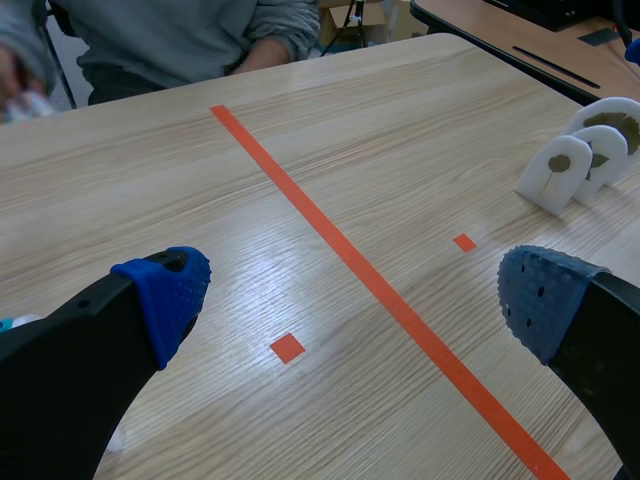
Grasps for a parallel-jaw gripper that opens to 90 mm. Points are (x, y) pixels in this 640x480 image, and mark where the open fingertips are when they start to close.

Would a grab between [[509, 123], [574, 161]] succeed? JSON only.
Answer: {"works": false, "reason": "slips"}

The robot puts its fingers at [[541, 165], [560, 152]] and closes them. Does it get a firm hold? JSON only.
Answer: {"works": true}

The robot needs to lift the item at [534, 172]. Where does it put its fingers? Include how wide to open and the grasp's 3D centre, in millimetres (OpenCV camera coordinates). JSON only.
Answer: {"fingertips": [[527, 144], [599, 186]], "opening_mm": 84, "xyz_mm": [257, -91, 422]}

